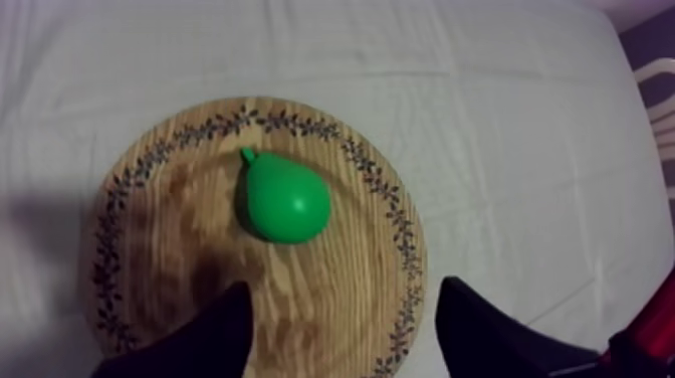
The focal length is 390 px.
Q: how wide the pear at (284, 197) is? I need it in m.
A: About 0.085 m
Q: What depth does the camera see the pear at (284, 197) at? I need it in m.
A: About 0.313 m
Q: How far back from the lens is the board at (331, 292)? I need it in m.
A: About 0.354 m
